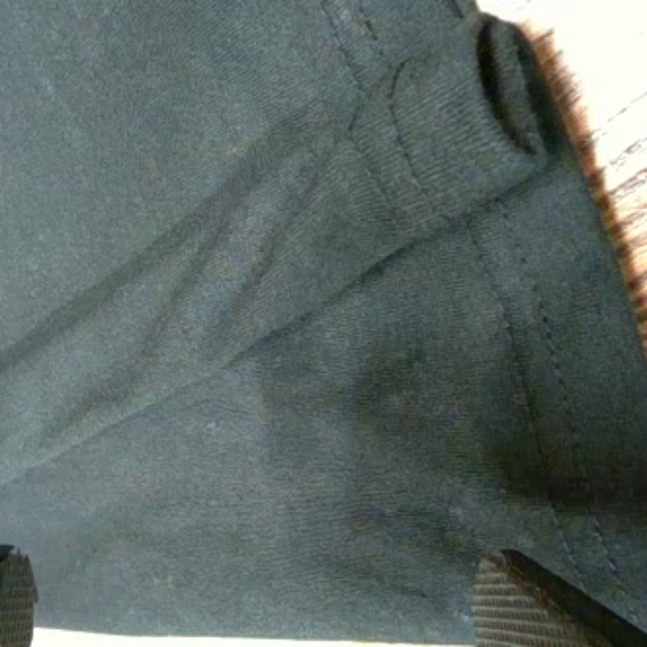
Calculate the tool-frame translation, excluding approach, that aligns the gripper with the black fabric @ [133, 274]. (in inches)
left 1.2; up 0.9

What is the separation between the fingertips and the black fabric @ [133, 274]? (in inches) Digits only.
3.4

